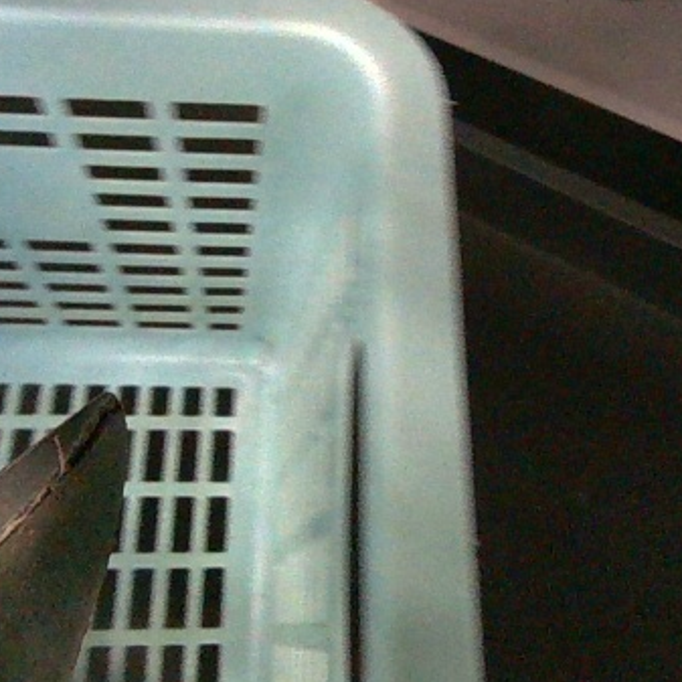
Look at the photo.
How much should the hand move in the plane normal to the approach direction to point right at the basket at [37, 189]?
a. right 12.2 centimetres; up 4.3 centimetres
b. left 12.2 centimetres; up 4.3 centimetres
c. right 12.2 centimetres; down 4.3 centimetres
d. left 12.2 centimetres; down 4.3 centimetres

d

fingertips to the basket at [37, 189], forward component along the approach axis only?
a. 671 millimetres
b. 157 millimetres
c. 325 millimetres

b

